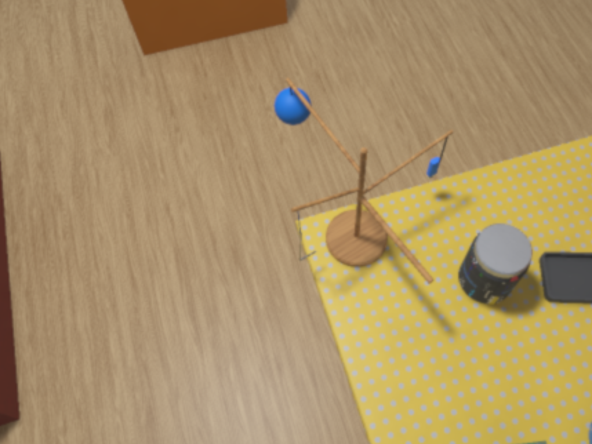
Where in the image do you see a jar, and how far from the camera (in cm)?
(494,264), 78.1 cm

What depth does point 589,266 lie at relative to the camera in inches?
35.17

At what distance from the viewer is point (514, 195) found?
964 mm

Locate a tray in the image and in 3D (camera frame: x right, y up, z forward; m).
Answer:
(577, 277), at (0.447, -0.089, 0.886)

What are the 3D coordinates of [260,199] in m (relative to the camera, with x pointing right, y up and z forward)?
(-0.107, 0.069, 1.759)

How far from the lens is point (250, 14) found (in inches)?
79.09

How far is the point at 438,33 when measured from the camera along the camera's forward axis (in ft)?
6.683

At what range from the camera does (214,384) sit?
151.2cm

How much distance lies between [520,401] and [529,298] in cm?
16.1

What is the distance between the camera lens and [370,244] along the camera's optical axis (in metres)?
0.921

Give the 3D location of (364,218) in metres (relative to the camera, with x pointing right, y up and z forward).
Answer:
(0.114, 0.006, 0.944)

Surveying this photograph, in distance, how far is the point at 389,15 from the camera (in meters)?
2.088

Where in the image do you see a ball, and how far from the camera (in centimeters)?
(291, 106), 85.2 centimeters

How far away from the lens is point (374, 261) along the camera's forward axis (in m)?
0.916

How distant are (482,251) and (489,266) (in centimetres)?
2.4
